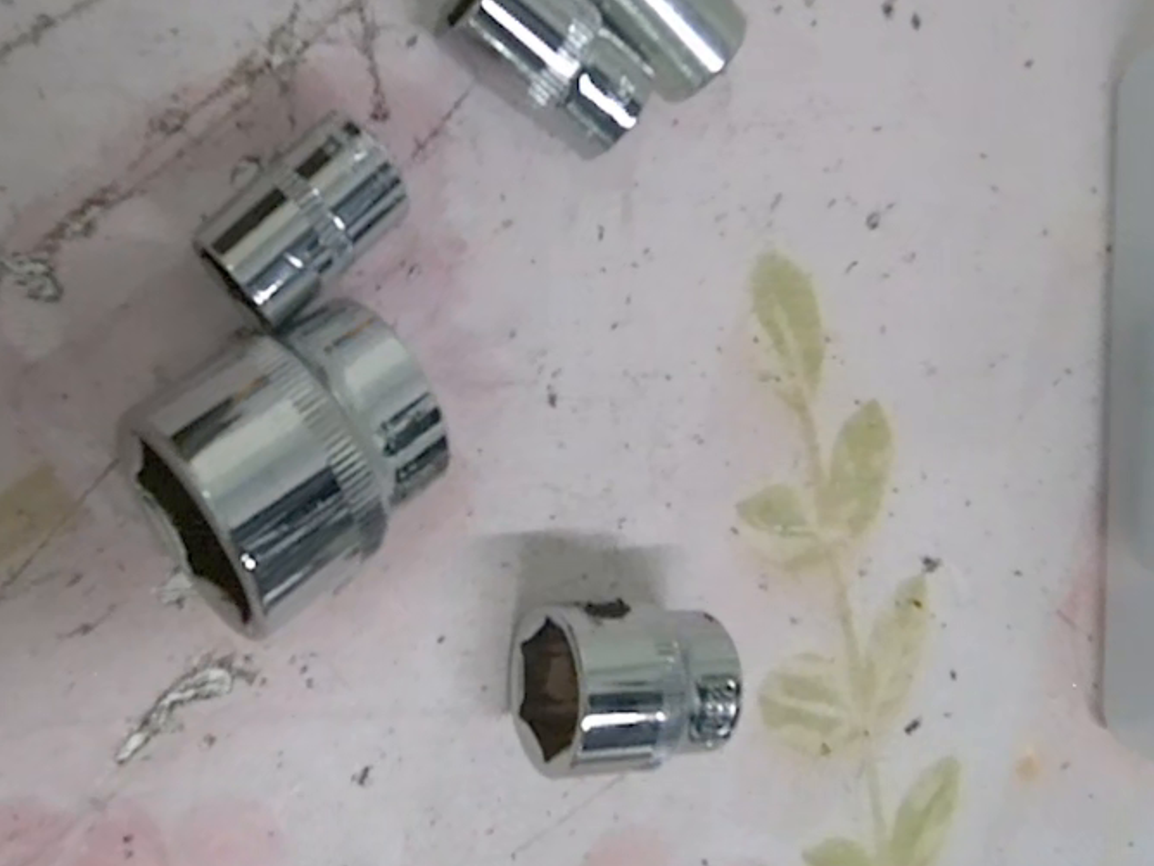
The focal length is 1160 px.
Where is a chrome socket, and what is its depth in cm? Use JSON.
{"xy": [323, 203], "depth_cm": 15.0}
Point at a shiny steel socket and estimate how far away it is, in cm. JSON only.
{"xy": [622, 678], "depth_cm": 16.6}
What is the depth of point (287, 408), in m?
0.137
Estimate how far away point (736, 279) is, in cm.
19.6
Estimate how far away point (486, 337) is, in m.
0.178
